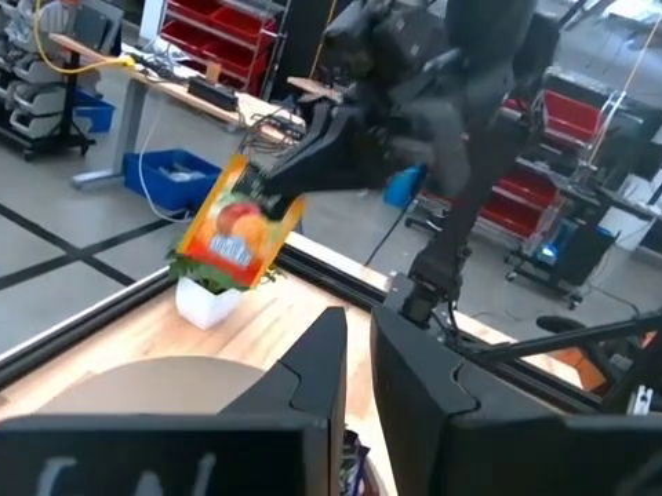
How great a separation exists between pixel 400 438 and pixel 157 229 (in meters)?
2.667

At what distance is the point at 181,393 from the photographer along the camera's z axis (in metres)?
0.505

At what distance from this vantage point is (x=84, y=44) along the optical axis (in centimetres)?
234.8

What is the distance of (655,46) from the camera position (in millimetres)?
3924

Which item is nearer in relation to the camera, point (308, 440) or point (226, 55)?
point (308, 440)

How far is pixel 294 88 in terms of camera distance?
4.617 meters

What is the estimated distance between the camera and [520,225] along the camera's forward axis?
4124 millimetres

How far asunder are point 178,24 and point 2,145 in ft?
9.009

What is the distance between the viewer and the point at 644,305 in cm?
398.1

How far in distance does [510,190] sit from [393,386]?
4.389m

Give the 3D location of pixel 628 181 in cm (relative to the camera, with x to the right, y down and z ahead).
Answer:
(237.7, -53.4, 360.9)

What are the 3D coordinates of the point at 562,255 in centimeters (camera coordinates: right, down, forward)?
(194.0, 6.5, 378.6)

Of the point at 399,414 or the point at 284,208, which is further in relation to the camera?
the point at 284,208

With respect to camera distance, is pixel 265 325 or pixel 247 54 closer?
pixel 265 325

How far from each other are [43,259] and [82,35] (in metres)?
1.267

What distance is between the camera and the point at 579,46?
4061 millimetres

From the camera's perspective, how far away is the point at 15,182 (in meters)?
2.399

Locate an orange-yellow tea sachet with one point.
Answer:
(228,230)
